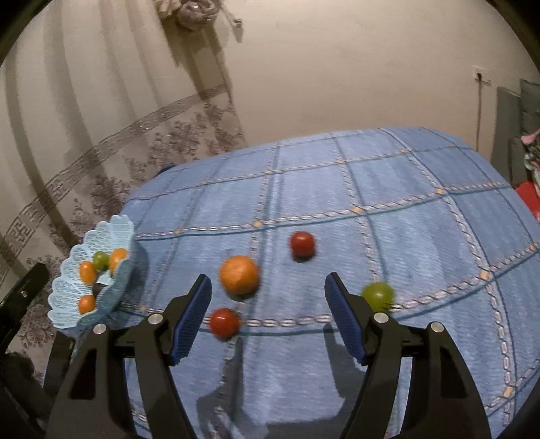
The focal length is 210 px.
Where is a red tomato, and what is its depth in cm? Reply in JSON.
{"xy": [302, 243], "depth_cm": 20.1}
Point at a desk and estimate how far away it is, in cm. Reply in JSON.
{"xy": [387, 176], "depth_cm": 26.6}
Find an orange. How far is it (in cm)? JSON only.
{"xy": [239, 274], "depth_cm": 18.4}
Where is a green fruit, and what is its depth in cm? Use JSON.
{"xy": [377, 294], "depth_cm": 13.6}
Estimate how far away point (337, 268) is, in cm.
19.2
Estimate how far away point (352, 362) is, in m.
0.124
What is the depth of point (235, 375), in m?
0.137
